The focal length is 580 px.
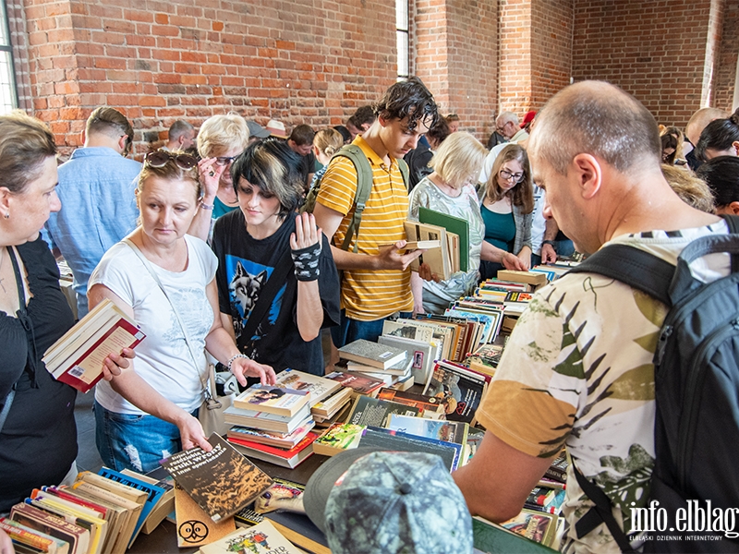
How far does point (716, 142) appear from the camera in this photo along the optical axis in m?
4.01

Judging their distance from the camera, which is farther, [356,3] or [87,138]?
[356,3]

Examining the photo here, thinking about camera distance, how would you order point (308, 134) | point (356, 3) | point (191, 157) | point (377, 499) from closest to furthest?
point (377, 499) < point (191, 157) < point (308, 134) < point (356, 3)

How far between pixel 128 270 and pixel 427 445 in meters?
1.07

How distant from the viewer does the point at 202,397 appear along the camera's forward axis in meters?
2.03

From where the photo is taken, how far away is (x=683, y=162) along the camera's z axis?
16.8 ft

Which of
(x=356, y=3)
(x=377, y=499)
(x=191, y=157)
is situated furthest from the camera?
(x=356, y=3)

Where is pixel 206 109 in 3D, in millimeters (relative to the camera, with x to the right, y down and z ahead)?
(-1417, -1456, 4985)

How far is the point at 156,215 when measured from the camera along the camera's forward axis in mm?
1892

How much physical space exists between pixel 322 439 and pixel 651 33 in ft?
37.6

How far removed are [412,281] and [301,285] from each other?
3.50 feet

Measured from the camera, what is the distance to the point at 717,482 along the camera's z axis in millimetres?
858

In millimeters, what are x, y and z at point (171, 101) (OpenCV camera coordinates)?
(-1621, -1439, 4689)

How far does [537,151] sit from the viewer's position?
1152 millimetres

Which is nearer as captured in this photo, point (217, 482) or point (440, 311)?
point (217, 482)

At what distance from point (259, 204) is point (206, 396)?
0.72 metres

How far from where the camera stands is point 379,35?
23.1 feet

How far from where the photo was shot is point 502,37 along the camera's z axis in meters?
9.38

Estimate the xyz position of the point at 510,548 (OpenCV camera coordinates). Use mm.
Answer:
(239, 463, 985)

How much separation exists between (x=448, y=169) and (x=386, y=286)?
950 millimetres

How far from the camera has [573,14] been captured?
36.0ft

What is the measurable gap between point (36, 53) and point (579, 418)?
15.0 feet

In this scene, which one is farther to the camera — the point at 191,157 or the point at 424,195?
the point at 424,195
